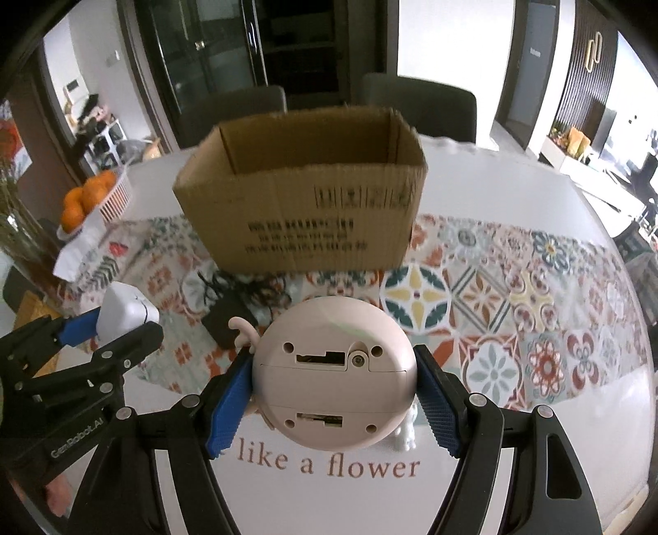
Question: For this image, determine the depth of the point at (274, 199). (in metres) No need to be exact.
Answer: 0.21 metres

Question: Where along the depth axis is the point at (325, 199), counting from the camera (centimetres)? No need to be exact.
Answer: 21 centimetres

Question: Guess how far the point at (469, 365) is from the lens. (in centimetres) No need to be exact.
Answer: 24 centimetres

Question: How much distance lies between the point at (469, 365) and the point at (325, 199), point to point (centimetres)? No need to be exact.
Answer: 23 centimetres

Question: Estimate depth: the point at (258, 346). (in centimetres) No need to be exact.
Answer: 10 centimetres

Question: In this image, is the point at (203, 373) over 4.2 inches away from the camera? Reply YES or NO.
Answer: YES

